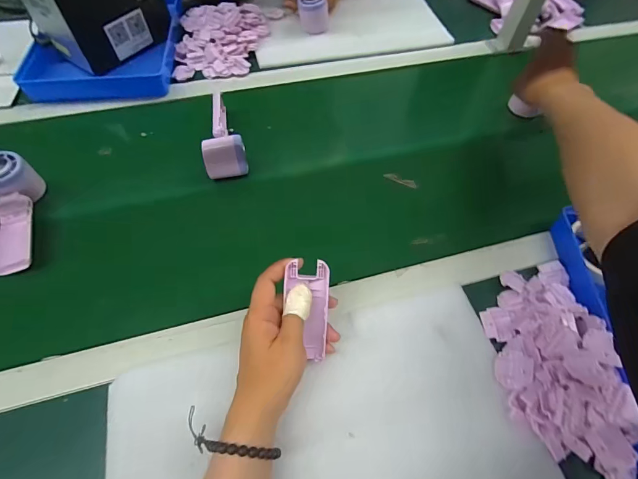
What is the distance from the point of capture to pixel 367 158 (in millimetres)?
725

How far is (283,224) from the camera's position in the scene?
71.0 centimetres

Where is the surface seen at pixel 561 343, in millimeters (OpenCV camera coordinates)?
(250, 107, 367)

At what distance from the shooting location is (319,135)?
71.0 centimetres

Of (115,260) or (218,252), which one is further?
(218,252)

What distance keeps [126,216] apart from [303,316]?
0.334m

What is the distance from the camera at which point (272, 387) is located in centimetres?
30.9

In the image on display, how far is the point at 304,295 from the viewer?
0.348 m

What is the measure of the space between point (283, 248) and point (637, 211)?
21.44 inches

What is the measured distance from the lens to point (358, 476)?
338mm

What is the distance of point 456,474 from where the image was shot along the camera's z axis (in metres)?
0.336

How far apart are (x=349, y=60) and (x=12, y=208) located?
596 mm

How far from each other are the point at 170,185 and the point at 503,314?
517 millimetres

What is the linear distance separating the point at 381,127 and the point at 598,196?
1.527ft

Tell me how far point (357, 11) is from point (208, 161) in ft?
1.686

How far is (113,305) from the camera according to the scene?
490 millimetres

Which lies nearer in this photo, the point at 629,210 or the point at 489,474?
the point at 629,210

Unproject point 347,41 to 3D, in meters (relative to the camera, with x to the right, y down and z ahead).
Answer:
(0.057, -0.396, 0.713)

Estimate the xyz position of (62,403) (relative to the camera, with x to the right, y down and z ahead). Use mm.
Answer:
(-264, 168, 379)

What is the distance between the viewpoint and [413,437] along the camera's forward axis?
353mm

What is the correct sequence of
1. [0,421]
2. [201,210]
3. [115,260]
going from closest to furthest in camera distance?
[0,421] → [115,260] → [201,210]

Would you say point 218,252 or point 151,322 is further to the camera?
point 218,252

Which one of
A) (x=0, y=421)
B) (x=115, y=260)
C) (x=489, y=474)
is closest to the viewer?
(x=489, y=474)
